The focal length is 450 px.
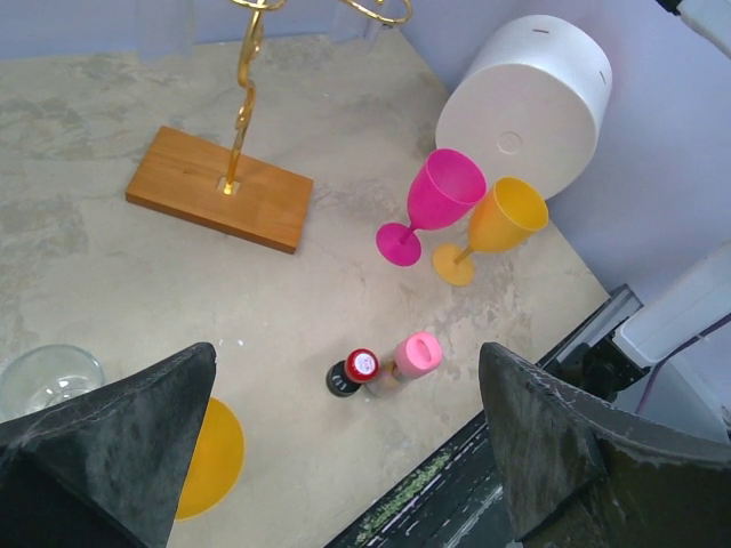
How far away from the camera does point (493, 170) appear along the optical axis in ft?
2.361

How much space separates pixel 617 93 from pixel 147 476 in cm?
83.8

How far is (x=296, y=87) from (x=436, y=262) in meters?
0.377

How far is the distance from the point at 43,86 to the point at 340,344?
504mm

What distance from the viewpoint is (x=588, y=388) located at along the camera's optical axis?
56.7 cm

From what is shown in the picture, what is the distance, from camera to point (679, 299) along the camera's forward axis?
467mm

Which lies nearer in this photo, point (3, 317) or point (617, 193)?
point (3, 317)

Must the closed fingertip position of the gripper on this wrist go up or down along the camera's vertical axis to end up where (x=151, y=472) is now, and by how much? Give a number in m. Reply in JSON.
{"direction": "down", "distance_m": 0.021}

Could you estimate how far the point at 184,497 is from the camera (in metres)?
0.301

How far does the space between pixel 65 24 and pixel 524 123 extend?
640 millimetres

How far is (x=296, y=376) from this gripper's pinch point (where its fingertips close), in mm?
392

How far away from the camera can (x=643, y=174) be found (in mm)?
732

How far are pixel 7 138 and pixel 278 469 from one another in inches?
19.45

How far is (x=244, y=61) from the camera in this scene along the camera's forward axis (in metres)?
0.394

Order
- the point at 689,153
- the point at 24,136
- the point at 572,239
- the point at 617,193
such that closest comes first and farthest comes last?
the point at 24,136 → the point at 689,153 → the point at 617,193 → the point at 572,239

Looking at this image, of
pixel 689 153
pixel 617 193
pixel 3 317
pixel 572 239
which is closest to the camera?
pixel 3 317

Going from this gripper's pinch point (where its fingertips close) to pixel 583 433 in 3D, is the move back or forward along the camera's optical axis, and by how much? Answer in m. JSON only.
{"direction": "back", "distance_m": 0.070}

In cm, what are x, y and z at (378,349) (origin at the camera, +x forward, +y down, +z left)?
(57.8, 9.4, -1.0)

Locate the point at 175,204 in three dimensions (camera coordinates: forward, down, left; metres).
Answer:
(0.537, -0.089, 0.238)

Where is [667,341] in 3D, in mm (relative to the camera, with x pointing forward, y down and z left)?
(492, 72, -332)

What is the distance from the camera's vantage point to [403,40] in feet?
3.077

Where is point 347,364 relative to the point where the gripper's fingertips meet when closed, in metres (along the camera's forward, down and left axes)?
(0.330, 0.069, 0.017)

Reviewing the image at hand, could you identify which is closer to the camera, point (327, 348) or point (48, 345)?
point (48, 345)

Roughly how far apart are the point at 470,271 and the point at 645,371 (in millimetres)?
276

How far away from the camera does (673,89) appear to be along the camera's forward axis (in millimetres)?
658

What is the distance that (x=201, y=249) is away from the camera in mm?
546

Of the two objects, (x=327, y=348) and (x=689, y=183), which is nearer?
(x=327, y=348)
